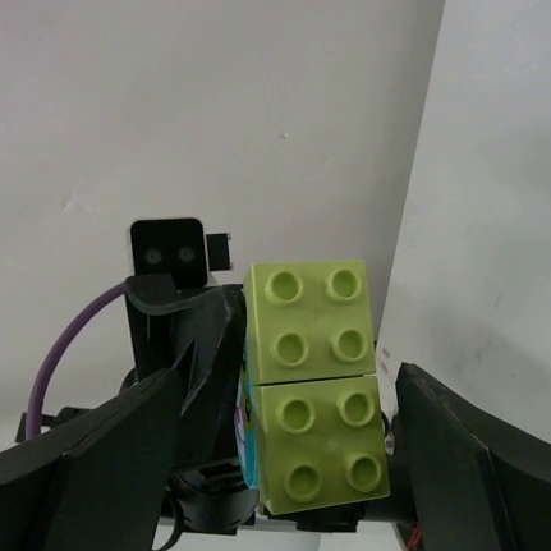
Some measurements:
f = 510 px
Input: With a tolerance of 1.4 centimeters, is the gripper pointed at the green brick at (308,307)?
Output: no
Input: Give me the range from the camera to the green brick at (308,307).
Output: about 13.4 centimeters
